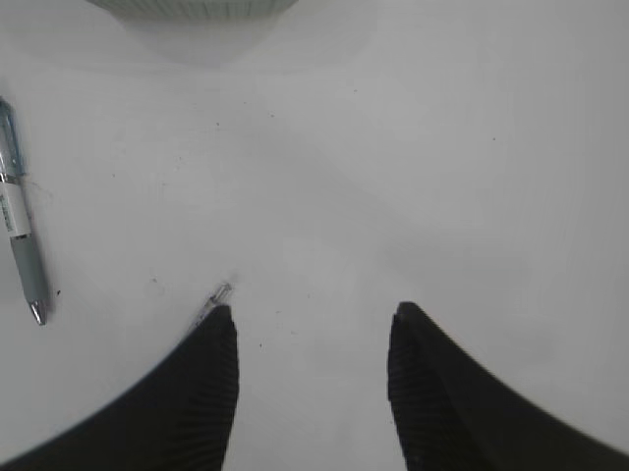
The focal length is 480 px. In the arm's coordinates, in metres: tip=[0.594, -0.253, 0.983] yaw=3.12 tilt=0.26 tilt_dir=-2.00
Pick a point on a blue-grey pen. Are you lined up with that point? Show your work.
Blue-grey pen: pixel (21, 246)
Going straight down, the gripper lands at: (274, 200)
Error right in the picture ≈ -0.149 m
Error up in the picture ≈ -0.023 m
Picture right, in the arm's axes = (cos(yaw), sin(yaw)) = (cos(3.12), sin(3.12)) = (-1.000, 0.022)
Picture up, in the arm's axes = (-sin(yaw), cos(yaw)) = (-0.022, -1.000)
Move = error right × picture right + error up × picture up = -0.149 × (-1.000, 0.022) + (-0.023) × (-0.022, -1.000) = (0.150, 0.020) m
Target = tip + move = (0.594, -0.253) + (0.150, 0.020) = (0.744, -0.233) m
Distance to move = √(0.150² + 0.020²) = 0.151 m
Lined up (within 0.02 m)? 0.151 ≥ 0.02, so no
